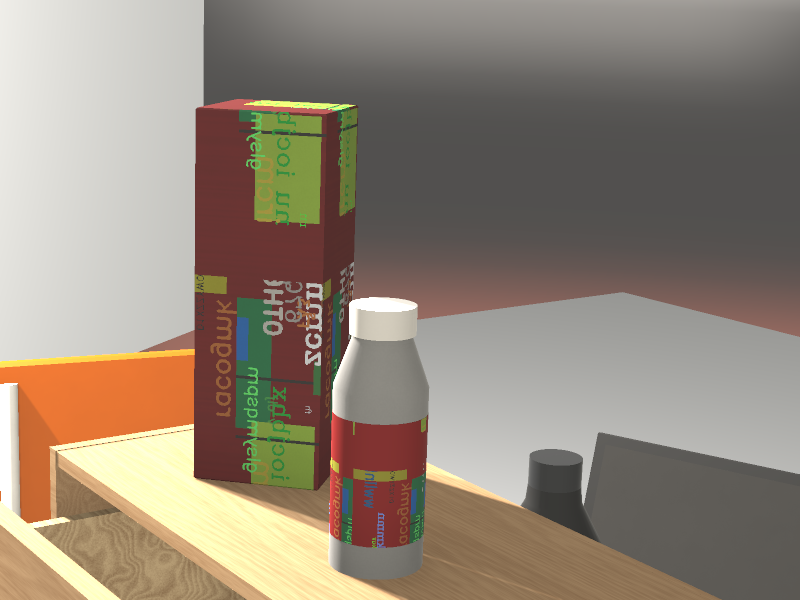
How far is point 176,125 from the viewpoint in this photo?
5770mm

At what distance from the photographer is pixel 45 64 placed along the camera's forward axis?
4.94 m

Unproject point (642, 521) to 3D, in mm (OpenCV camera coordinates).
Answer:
(196, 179, 1193)

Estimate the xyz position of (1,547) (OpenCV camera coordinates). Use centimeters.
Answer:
(-19.9, 12.4, 73.7)

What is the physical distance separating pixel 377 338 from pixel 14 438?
1651mm

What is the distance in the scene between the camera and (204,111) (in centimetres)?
73.8

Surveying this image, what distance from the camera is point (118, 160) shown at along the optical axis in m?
5.42

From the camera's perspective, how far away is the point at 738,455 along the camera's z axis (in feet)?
15.28

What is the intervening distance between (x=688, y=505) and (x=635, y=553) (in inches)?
2.34

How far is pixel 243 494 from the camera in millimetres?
757

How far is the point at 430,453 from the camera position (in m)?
4.57

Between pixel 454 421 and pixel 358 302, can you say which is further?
pixel 454 421

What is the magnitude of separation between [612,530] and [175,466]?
1.683 ft

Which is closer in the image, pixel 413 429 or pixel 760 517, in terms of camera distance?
pixel 413 429

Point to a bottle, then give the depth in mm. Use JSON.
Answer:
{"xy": [379, 444], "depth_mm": 641}

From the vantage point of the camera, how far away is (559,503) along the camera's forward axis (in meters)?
0.82

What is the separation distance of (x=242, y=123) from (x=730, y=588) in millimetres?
617

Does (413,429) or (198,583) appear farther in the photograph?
(198,583)
